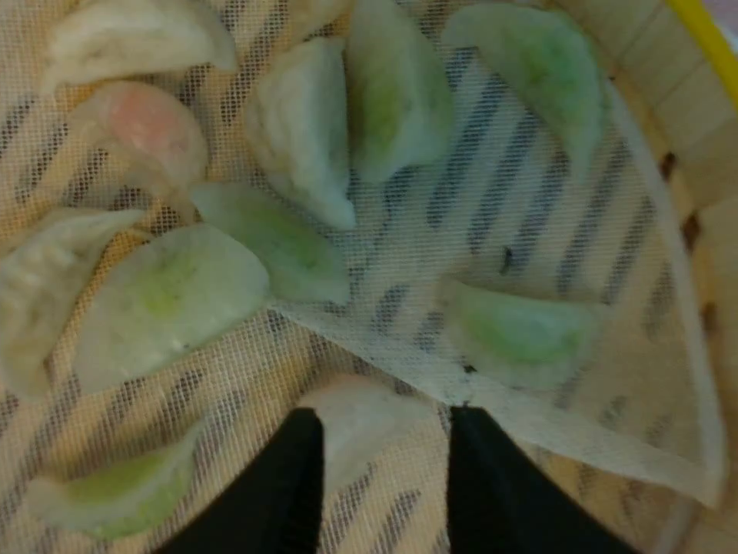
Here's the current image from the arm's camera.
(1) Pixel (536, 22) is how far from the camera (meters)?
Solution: That's 0.200 m.
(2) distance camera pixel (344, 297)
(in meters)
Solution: Estimated at 0.201 m.
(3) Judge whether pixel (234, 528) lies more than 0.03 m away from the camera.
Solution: yes
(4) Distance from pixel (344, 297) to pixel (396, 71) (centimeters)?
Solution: It comes to 6.6 cm.
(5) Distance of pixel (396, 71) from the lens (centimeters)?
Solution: Looks like 19.8 cm.
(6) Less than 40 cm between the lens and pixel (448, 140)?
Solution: yes
